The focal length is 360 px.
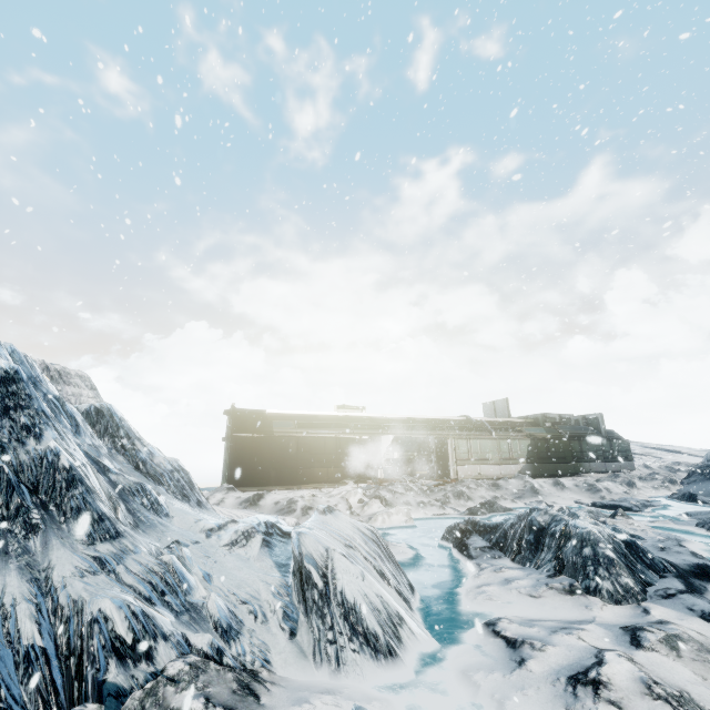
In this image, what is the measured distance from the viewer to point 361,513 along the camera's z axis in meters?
14.5

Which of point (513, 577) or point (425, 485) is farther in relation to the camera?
point (425, 485)

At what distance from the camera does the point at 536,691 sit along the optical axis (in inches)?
146

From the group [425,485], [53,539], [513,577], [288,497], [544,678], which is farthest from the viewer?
[425,485]

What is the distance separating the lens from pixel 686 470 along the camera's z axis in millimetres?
28844

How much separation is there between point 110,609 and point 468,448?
23.5m

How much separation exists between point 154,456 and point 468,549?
8330 millimetres

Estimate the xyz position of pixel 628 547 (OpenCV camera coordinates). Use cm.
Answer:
(540, 380, 701)

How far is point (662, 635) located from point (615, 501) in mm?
15585

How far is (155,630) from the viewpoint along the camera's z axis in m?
3.72

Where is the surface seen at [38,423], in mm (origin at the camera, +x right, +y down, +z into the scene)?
(-5050, 1088, 5660)

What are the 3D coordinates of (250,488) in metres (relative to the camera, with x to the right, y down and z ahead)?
(-5.37, 6.84, 18.17)

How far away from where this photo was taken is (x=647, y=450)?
51031mm

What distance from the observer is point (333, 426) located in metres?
27.0

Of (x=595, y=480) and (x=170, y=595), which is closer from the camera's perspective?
(x=170, y=595)

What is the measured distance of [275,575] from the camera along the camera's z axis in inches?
220

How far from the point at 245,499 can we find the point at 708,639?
44.4ft

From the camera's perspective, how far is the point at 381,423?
938 inches

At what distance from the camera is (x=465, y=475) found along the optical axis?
23.8 m

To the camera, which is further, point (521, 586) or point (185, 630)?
point (521, 586)

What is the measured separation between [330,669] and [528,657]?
7.76 ft

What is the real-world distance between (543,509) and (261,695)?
7.80m

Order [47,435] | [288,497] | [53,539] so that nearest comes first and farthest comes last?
[53,539] < [47,435] < [288,497]
